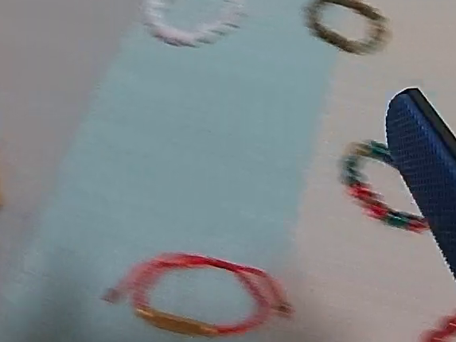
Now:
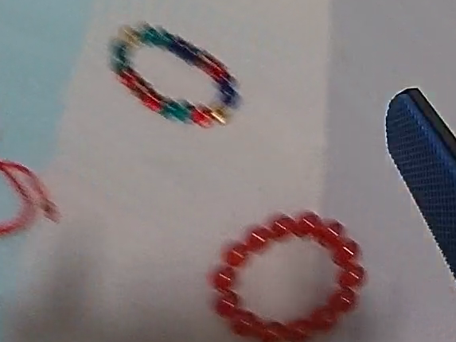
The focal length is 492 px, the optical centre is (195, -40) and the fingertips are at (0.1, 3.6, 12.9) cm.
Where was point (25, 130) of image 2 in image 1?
[263, 236]
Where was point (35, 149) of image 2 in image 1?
[272, 254]
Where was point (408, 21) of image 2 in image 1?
out of view
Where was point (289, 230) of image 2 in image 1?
out of view
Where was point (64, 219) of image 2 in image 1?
[297, 317]
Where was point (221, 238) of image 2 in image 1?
[422, 327]
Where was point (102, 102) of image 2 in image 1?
[333, 211]
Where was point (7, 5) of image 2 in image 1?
[234, 109]
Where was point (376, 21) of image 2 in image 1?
out of view
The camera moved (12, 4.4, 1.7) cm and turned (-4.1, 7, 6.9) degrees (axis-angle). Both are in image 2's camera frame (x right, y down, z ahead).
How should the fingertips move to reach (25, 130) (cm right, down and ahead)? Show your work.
In image 1: (263, 236)
Lens distortion: too large to triangulate
Depth by eye ≈ 25.2 cm
Right of the camera ≈ -9.5 cm
Down from the camera ≈ 9.5 cm
From the fingertips = (right, down, depth) − fingertips = (-9.5, 9.5, 25.2) − (0.1, 3.6, 12.9) = (-9.6, 5.9, 12.3) cm
Between the fingers? no
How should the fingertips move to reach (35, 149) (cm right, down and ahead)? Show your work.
In image 1: (272, 254)
Lens distortion: too large to triangulate
Depth by eye ≈ 24.5 cm
Right of the camera ≈ -8.8 cm
Down from the camera ≈ 10.4 cm
From the fingertips = (right, down, depth) − fingertips = (-8.8, 10.4, 24.5) − (0.1, 3.6, 12.9) = (-8.9, 6.8, 11.6) cm
Between the fingers? no
